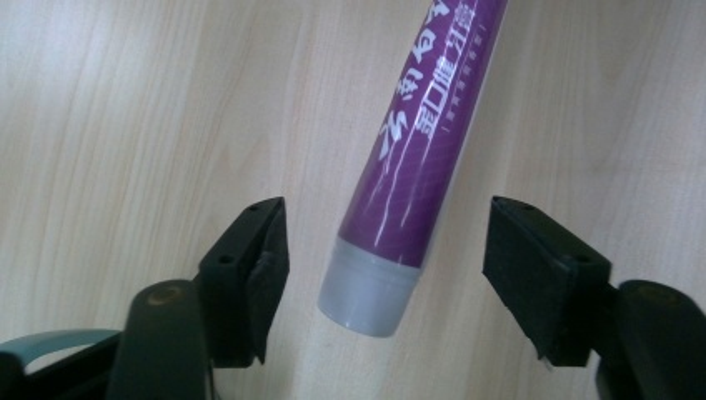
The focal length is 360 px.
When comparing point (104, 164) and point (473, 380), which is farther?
point (104, 164)

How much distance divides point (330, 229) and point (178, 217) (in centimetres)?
8.9

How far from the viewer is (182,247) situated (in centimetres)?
20.6

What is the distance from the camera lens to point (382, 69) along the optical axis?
0.631 feet

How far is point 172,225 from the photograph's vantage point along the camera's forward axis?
0.680ft

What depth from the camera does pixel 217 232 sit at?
20.2 centimetres

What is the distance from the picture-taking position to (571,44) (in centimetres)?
17.7

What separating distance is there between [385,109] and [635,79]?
119 mm

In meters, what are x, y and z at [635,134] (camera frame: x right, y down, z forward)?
(0.133, -0.031, 0.169)

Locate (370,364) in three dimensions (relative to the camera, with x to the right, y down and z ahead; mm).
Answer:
(9, 85, 188)

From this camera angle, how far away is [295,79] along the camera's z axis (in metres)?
0.200

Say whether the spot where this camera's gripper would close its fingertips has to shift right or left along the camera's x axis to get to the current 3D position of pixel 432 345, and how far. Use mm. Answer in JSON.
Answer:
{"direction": "right", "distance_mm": 30}

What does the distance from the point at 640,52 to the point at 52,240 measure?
339mm

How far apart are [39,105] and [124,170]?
7.7 centimetres

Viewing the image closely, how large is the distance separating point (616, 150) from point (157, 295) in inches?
7.71

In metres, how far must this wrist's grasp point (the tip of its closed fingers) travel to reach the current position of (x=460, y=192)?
0.082

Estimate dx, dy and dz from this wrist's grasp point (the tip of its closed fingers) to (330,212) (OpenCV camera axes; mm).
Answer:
(-22, -1, 79)

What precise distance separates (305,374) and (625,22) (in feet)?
0.782

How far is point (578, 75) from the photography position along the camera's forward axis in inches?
6.90

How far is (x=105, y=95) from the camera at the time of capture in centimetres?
22.0

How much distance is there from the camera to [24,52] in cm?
23.2

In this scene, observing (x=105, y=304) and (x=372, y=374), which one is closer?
(x=372, y=374)

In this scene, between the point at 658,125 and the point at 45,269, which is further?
the point at 45,269

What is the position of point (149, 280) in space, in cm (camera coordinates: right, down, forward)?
(-11.8, 4.7, 20.8)

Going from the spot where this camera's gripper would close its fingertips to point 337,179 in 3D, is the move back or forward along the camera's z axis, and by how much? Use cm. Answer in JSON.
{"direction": "forward", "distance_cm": 7.9}
